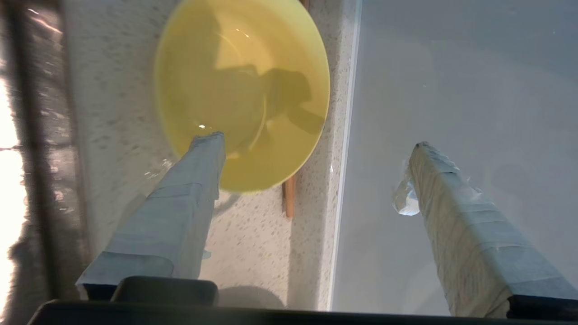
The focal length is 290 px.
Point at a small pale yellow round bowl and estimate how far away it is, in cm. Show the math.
Position in the image: (241, 70)
Edges: (156, 96), (328, 96)
Size in pixels = 328 - 156 = 172 px
Physical size: about 11.9 cm
Distance = focal length * physical size / size in pixels = 290 * 11.9 / 172 = 20.1 cm
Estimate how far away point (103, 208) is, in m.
0.177
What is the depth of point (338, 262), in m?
0.301
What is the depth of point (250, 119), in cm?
21.9
